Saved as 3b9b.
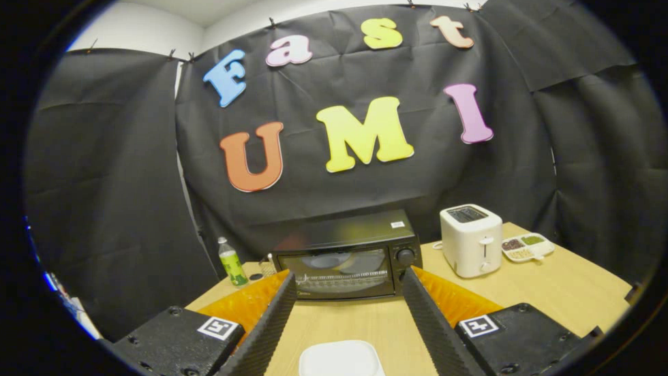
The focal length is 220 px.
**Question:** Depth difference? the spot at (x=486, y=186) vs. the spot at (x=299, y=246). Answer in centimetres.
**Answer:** 28.9 cm more distance.

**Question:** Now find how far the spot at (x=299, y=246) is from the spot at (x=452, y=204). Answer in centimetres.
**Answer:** Somewhere around 62.3 cm.

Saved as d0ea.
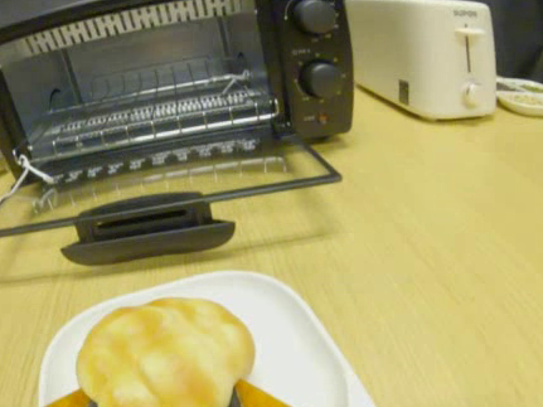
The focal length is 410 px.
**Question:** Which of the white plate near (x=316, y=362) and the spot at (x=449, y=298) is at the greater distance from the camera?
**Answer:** Looks like the spot at (x=449, y=298).

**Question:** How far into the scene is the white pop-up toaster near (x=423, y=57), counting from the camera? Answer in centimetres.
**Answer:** 39.2 cm from the camera.

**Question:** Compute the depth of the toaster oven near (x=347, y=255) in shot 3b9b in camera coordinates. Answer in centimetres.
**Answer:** About 43.3 cm from the camera.

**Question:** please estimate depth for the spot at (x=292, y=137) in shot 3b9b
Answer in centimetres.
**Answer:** It's roughly 89.4 cm from the lens.

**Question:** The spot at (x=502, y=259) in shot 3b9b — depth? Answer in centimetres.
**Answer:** That's 43.3 cm.

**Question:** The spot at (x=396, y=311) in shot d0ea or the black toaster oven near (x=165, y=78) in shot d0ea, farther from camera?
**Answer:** The black toaster oven near (x=165, y=78) in shot d0ea lies farther out.

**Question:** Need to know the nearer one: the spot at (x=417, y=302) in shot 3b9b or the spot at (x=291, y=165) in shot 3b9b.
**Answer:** Going with the spot at (x=417, y=302) in shot 3b9b.

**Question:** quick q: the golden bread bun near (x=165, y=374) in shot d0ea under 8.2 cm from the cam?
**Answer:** No

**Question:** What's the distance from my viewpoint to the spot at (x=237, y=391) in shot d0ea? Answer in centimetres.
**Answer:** Around 13.0 cm.

